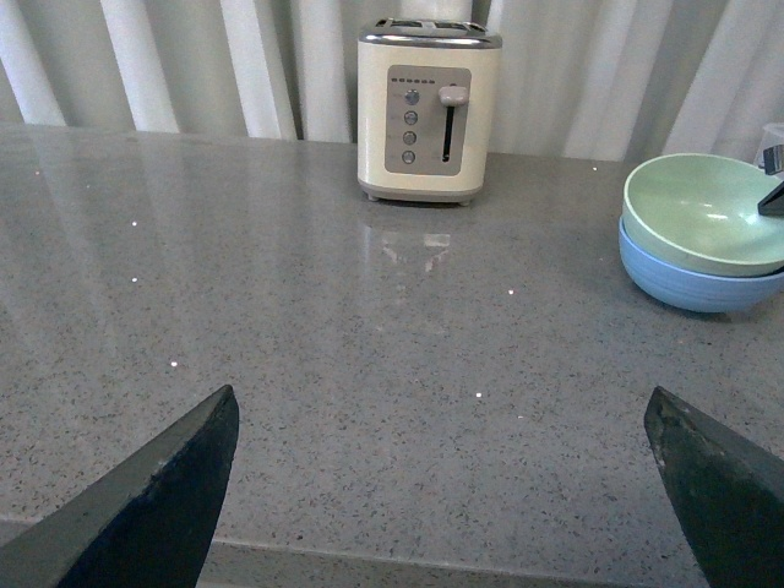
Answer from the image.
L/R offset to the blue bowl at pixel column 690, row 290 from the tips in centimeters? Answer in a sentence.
The off-center distance of the blue bowl from the gripper centerline is 22.3 cm to the right.
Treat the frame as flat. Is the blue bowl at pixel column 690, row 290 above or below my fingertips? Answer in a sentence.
In the frame, the blue bowl at pixel column 690, row 290 is above the fingertips.
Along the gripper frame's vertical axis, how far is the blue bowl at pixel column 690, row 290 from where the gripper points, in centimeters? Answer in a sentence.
The up/down move of the end effector in its own frame that lines it up with the blue bowl at pixel column 690, row 290 is 11.2 cm down.
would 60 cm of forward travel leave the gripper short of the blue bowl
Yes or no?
no
